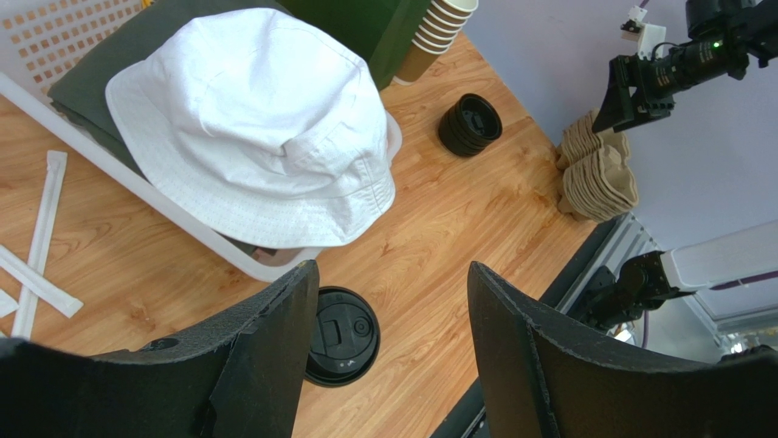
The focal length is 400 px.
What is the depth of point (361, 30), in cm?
46.7
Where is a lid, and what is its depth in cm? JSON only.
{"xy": [347, 332], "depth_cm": 34.9}
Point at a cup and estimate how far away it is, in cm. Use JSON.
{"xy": [420, 56], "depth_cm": 62.6}
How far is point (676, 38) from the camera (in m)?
0.674
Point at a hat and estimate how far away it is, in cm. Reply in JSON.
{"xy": [247, 108], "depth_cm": 31.7}
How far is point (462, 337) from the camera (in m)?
0.527
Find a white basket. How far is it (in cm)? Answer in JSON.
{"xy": [52, 29], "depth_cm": 37.6}
